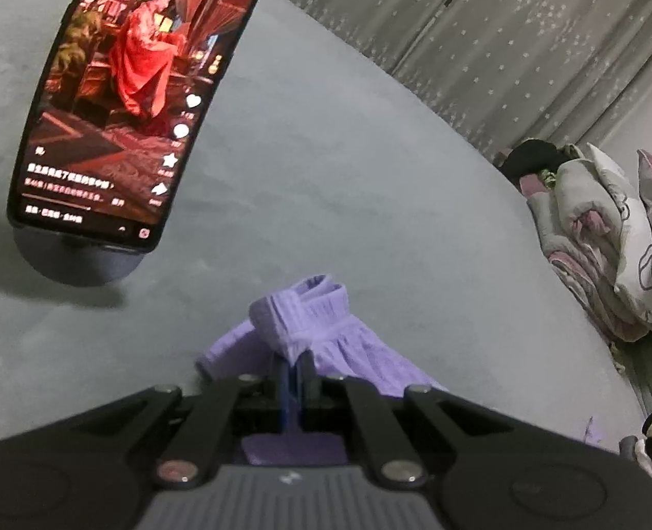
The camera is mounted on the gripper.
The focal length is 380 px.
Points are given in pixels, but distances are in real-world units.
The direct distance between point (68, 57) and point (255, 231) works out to 181 millimeters.
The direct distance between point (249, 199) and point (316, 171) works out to 120 millimeters.
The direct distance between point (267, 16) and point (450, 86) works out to 1620 millimeters.
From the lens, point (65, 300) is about 153 millimeters away.
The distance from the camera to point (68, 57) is 108 millimeters.
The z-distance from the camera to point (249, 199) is 294 millimeters.
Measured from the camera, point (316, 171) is 393 millimeters away.
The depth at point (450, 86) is 2067 millimeters.
